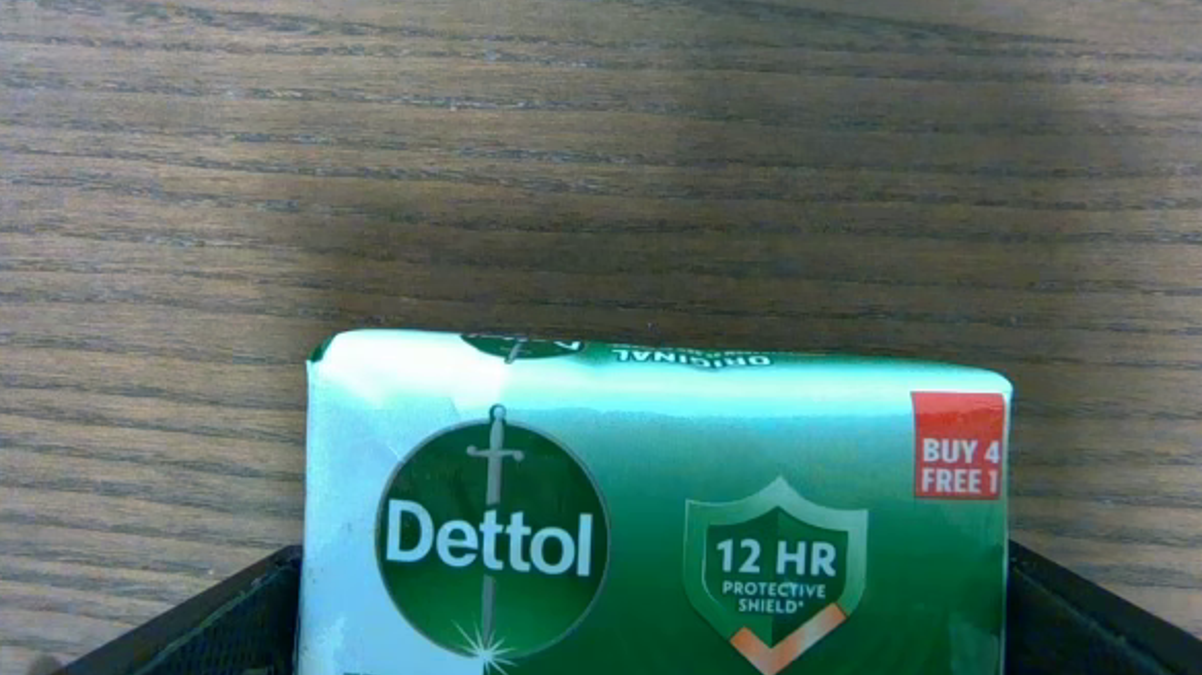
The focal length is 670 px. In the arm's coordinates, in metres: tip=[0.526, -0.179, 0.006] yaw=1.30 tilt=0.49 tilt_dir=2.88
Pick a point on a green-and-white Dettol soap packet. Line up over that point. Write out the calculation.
Green-and-white Dettol soap packet: at (634, 527)
Spot straight below the gripper: (626, 577)
Offset right in the picture: about 0.002 m
Offset up in the picture: about 0.012 m
Picture right, in the arm's axes = (cos(yaw), sin(yaw)) = (cos(1.30), sin(1.30)) = (0.267, 0.964)
Picture up, in the arm's axes = (-sin(yaw), cos(yaw)) = (-0.964, 0.267)
Move = offset right * picture right + offset up * picture up = 0.002 * (0.267, 0.964) + 0.012 * (-0.964, 0.267) = (-0.011, 0.005) m
New position = tip + move = (0.526, -0.179) + (-0.011, 0.005) = (0.515, -0.174) m
Distance to move = sqrt((-0.011)^2 + 0.005^2) = 0.012 m
Lined up before the move (within 0.02 m)? 0.012 < 0.02, so yes
